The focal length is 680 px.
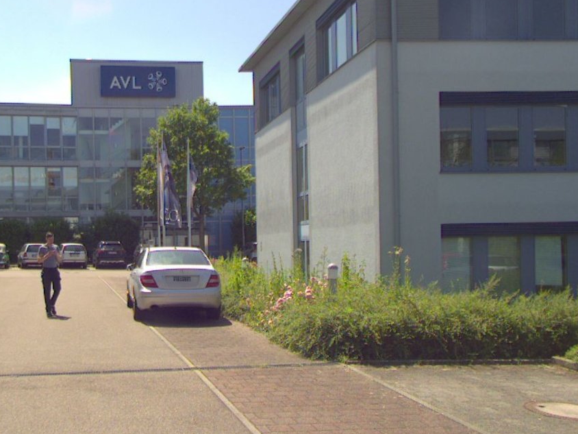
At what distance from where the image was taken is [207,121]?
42.6m

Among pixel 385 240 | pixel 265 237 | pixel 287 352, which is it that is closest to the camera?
pixel 287 352

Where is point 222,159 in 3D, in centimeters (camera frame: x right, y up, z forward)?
(-416, 345, 4270)

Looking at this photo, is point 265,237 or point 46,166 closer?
point 265,237

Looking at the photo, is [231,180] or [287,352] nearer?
[287,352]

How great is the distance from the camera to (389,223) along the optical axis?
1786cm

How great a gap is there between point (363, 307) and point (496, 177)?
1025cm

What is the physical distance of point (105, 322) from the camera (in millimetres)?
12566

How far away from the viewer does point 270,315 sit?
11.2 m

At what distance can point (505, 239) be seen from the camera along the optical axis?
1894cm

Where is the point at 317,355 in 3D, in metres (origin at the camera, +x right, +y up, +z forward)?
(0.34, -1.75, 9.16)

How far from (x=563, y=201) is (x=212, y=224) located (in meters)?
33.5

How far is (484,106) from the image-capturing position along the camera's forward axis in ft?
61.8

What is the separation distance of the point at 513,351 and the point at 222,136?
35646 millimetres

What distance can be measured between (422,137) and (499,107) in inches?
90.0

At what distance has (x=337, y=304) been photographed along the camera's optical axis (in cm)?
944

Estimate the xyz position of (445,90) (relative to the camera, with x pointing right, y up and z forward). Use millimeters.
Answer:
(3747, 3004, 18447)

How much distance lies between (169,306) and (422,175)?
783 cm

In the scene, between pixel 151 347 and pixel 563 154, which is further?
pixel 563 154

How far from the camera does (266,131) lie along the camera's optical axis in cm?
2887

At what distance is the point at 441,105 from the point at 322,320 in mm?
10432

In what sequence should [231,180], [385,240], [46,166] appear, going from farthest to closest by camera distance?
[46,166], [231,180], [385,240]

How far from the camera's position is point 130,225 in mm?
45829
